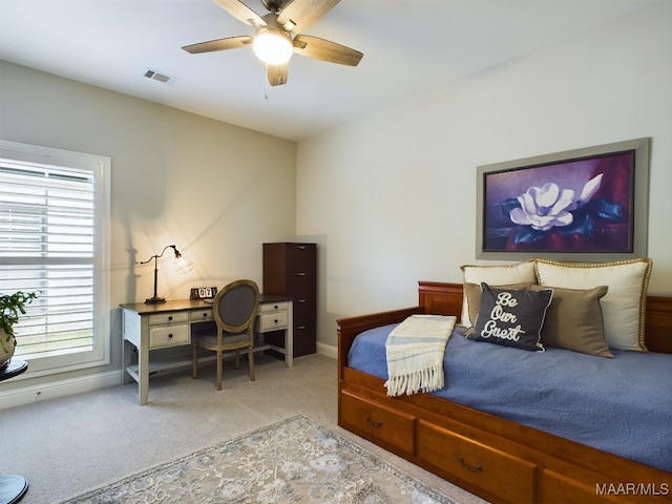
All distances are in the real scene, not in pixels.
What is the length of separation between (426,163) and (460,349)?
1857 mm

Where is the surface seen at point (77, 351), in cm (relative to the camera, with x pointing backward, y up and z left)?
(-311, -86, 223)

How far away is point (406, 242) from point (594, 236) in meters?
1.49

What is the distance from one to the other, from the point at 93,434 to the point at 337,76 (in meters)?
3.20

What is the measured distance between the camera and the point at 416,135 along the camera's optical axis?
3.40 meters

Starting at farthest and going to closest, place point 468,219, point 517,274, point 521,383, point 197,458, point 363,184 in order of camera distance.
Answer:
point 363,184
point 468,219
point 517,274
point 197,458
point 521,383

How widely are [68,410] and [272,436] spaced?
1.69 meters

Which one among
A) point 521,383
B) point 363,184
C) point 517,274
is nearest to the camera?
point 521,383

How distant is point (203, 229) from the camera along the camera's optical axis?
154 inches

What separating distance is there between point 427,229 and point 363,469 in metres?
2.04

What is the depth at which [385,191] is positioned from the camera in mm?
3662

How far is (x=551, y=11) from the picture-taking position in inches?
86.3

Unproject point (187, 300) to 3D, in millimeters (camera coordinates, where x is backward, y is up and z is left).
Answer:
(-3629, -492, 1496)

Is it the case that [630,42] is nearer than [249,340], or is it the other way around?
[630,42]

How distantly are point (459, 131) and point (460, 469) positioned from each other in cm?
252

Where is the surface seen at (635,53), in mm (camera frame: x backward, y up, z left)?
(-2217, 1224, -1844)

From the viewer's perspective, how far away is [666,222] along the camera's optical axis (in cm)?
212

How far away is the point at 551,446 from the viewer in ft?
5.20

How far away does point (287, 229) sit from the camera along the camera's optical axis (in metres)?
4.66

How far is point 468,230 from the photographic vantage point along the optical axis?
3.01 meters

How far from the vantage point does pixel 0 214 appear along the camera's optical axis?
275 centimetres

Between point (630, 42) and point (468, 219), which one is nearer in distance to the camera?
point (630, 42)
